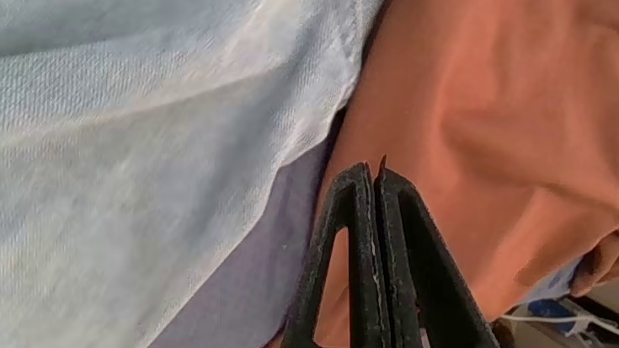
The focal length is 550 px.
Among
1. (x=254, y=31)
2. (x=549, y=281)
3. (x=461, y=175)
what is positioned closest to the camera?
(x=254, y=31)

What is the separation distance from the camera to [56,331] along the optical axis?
22.5cm

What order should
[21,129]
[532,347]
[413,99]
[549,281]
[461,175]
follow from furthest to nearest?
[532,347] → [549,281] → [461,175] → [413,99] → [21,129]

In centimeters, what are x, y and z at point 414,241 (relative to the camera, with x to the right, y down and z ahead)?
(2.0, 1.3, 10.3)

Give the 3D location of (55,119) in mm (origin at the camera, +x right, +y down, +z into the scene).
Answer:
(-81, -17, 179)

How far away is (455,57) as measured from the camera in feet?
0.830

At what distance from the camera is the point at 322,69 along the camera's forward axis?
230 mm

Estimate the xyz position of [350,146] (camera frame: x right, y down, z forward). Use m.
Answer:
(0.019, -0.012, 0.252)

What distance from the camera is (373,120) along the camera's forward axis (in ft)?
0.816

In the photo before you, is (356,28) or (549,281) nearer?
(356,28)

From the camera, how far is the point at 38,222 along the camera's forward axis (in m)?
0.206

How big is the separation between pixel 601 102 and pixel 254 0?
24.0 cm

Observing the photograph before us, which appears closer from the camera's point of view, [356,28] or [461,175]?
[356,28]

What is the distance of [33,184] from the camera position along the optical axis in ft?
0.655

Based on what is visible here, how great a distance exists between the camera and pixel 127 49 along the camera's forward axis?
181mm

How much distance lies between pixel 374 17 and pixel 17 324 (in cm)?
19.2

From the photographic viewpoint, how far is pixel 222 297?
283 millimetres

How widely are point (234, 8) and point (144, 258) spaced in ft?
0.361

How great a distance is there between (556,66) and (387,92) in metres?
0.130

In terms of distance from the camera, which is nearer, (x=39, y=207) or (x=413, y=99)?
(x=39, y=207)

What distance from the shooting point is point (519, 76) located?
0.304m

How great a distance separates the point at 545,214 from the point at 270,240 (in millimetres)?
189

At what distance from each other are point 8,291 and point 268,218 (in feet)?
0.381
